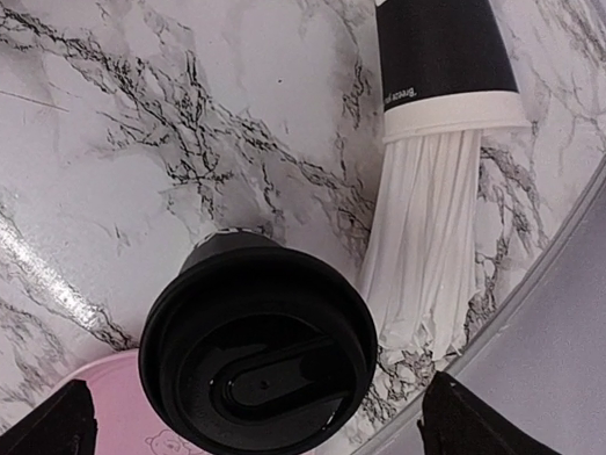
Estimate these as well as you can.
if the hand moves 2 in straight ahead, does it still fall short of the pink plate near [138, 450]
Yes

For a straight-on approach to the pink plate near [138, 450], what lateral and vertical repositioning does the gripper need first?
Left 3.5 in; down 7.4 in

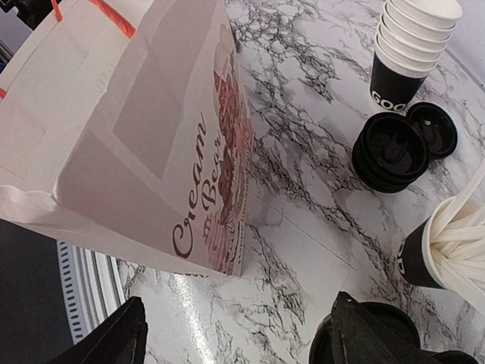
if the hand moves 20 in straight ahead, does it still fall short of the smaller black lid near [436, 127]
No

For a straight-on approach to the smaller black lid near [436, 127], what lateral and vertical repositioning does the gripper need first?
Right 12.0 in; up 1.0 in

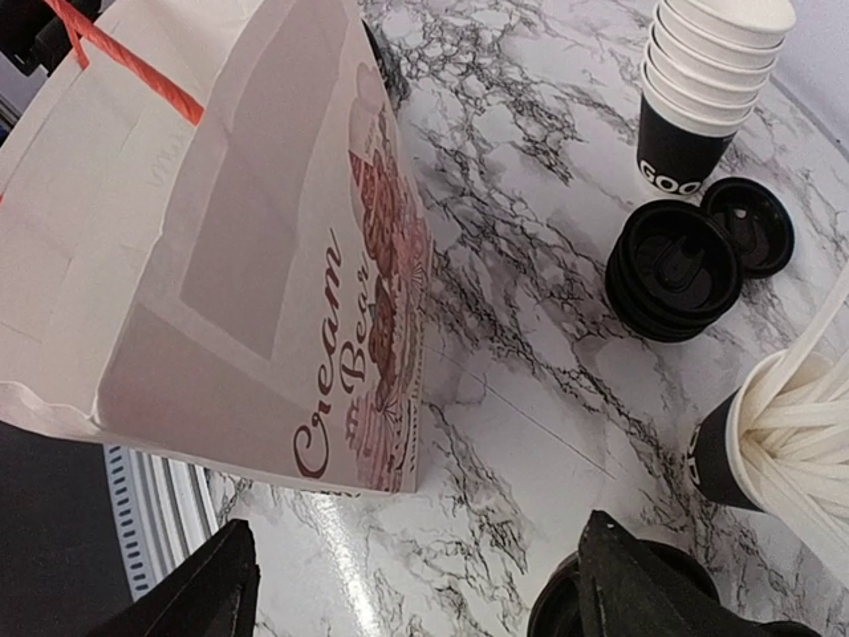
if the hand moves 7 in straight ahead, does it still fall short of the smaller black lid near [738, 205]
Yes

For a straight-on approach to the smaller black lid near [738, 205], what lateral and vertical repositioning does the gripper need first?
Right 11.0 in; up 1.3 in

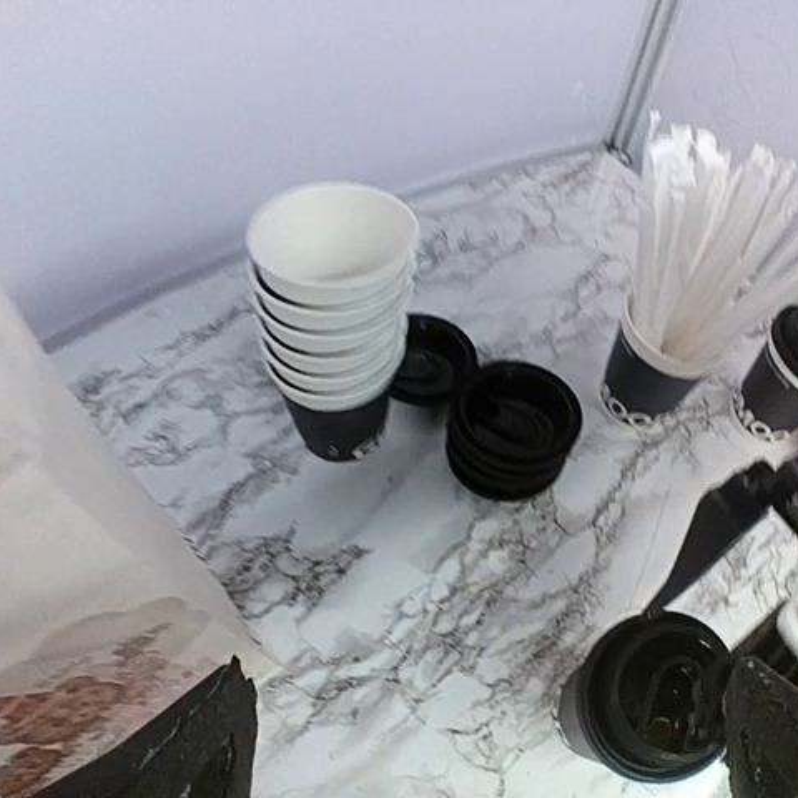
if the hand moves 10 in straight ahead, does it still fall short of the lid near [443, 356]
Yes

